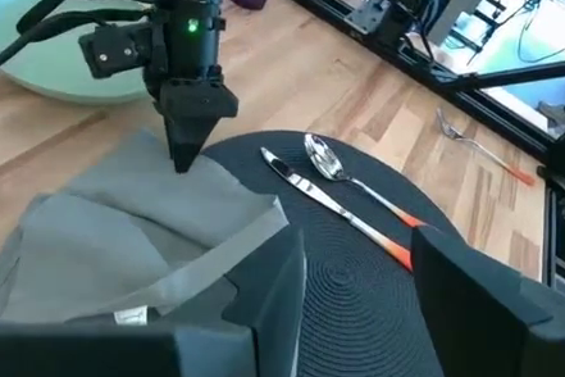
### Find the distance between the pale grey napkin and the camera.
35.3 cm, roughly.

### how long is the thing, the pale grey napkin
Estimated 22.2 cm.

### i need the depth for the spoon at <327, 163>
The spoon at <327, 163> sits about 51.0 cm away.

